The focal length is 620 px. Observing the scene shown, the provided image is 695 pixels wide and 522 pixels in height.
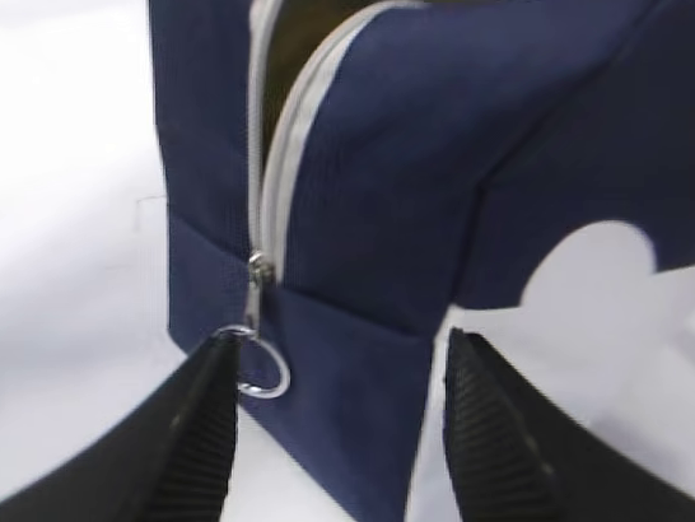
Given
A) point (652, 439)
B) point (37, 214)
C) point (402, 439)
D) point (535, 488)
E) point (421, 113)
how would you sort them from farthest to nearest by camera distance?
point (37, 214), point (652, 439), point (402, 439), point (421, 113), point (535, 488)

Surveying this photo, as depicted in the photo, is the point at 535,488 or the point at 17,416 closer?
the point at 535,488

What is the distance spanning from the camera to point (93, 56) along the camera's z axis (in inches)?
22.28

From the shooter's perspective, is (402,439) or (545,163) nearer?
(545,163)

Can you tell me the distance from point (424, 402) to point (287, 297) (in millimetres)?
52

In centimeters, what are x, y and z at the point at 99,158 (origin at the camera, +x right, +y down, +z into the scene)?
(-17.3, -7.2, 43.5)

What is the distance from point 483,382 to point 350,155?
2.75 inches

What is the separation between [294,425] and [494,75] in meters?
0.151

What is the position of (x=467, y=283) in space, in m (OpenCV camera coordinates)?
(0.030, 0.005, 0.154)

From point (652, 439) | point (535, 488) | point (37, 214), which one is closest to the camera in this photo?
point (535, 488)

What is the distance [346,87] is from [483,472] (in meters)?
0.088

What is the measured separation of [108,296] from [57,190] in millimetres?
115

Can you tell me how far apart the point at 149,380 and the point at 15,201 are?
7.21 inches

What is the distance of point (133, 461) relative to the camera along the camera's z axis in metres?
0.077

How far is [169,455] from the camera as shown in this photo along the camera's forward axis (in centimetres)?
7.8

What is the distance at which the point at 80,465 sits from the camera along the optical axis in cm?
7.6

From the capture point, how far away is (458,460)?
111 mm

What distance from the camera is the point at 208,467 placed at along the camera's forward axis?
0.099 metres

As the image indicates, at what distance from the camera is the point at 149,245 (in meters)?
0.364

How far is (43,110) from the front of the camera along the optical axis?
0.488 meters

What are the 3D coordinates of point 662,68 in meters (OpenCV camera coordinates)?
(0.070, -0.043, 0.139)

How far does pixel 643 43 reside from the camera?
13.2 centimetres
